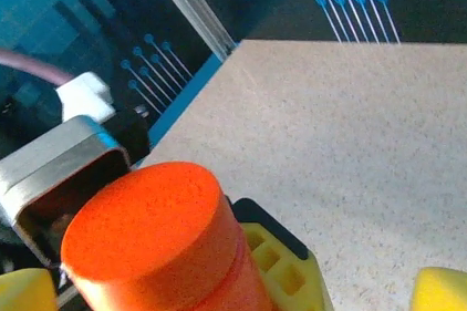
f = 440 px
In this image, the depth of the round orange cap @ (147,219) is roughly 4.7 in.
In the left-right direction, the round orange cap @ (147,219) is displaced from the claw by 0.9 in to the left.
